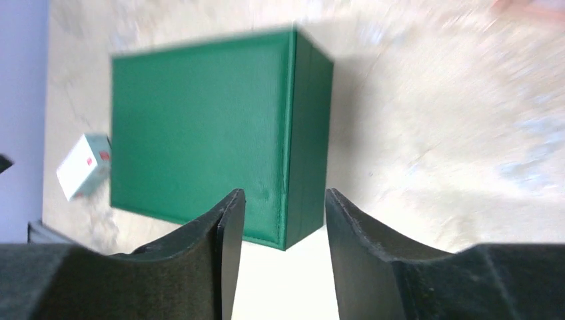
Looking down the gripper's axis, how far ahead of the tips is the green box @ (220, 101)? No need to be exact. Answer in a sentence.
The fingertips would draw level with the green box after a forward move of 113 mm.

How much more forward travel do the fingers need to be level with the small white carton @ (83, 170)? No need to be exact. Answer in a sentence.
The fingertips would draw level with the small white carton after a forward move of 190 mm.

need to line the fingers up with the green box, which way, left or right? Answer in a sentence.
Relative to the gripper, the green box is on the left.

